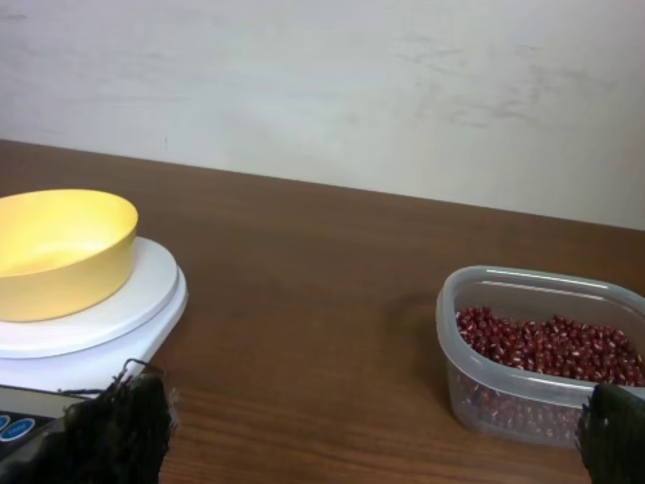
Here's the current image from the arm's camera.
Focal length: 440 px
Query: Quick check: fingertips to the bowl seen at x=516, y=404, along the approach axis, how far?
(A) 5 inches
(B) 3 inches
(C) 14 inches
(D) 8 inches
Result: (A) 5 inches
Query: How far off are the gripper fingertips from the scale seen at x=22, y=360?
(A) 6 inches
(B) 11 inches
Result: (B) 11 inches
Query: What distance along the pointing axis separates the jaws from the yellow scoop seen at x=42, y=241?
(A) 6 inches
(B) 9 inches
Result: (B) 9 inches
